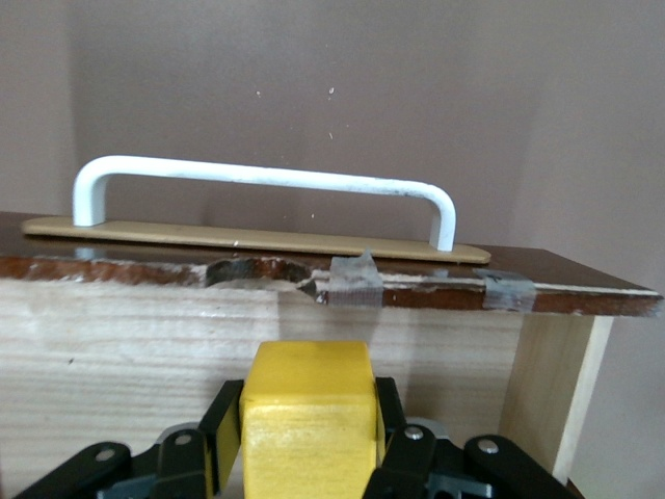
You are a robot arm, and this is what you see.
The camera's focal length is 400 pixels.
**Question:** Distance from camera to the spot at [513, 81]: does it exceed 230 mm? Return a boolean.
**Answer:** True

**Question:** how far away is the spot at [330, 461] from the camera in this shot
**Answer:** 142 mm

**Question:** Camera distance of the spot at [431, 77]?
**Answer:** 305 mm

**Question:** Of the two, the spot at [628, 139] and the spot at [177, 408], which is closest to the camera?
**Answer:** The spot at [177, 408]

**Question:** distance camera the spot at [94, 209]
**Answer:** 168 mm

